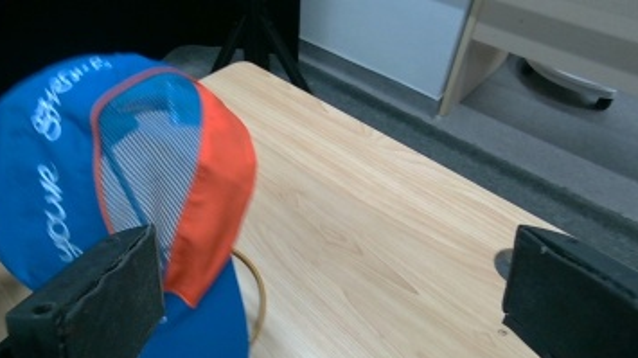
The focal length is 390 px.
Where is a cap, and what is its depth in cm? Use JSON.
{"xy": [101, 180], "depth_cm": 18.8}
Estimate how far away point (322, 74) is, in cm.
179.4
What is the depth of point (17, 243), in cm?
20.1
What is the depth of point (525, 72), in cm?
180.3
